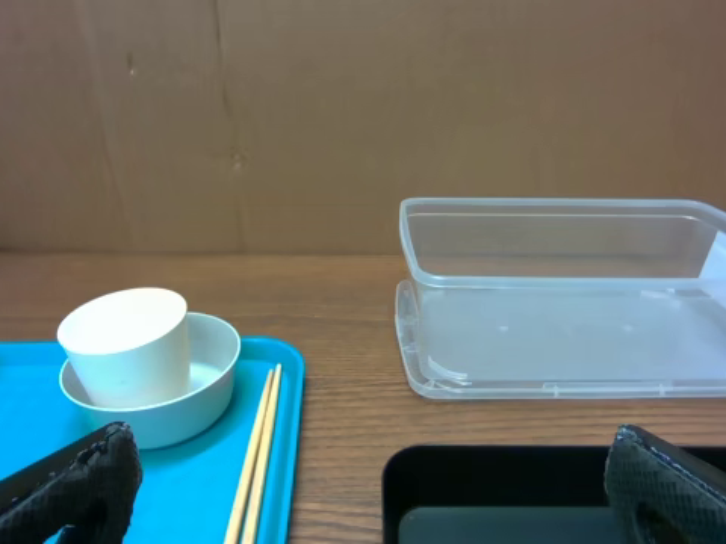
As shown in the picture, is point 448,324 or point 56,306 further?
point 56,306

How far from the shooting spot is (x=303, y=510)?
296 millimetres

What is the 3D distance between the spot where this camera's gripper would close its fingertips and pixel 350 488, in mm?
237

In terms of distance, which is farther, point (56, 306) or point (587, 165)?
point (587, 165)

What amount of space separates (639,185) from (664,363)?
30.0cm

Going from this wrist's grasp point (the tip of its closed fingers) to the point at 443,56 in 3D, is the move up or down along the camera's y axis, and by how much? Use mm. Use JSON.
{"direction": "up", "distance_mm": 271}

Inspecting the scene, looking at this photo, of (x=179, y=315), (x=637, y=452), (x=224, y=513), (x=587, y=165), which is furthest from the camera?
(x=587, y=165)

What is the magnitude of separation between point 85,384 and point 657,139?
63.1 cm

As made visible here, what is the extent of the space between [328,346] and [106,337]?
193 millimetres

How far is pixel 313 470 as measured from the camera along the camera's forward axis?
1.060ft

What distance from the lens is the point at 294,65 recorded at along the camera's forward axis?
542 mm

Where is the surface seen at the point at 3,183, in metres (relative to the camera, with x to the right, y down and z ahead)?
(-0.445, -0.110, 0.609)

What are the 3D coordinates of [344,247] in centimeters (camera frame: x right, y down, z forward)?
(-2.4, -3.3, 64.1)

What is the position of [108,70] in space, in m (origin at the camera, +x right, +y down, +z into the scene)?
(-0.283, -0.225, 0.545)

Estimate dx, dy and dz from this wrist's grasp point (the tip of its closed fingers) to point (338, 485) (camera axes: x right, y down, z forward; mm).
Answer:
(-17, 101, 216)

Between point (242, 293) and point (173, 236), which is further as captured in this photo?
point (173, 236)

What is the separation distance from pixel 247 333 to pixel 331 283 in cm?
12.8

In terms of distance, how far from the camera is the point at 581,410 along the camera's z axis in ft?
1.215

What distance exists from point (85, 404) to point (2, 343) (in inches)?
6.94

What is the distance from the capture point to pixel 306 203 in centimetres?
61.4

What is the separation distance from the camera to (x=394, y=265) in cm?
61.0

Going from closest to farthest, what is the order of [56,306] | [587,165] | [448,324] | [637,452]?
1. [637,452]
2. [448,324]
3. [56,306]
4. [587,165]

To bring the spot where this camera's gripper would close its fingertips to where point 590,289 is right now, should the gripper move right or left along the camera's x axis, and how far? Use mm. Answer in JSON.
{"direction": "right", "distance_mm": 159}

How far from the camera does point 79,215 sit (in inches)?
24.62

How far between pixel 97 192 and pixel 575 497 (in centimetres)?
60.5

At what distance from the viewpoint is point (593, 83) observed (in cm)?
54.6

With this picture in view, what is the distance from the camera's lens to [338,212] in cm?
62.0
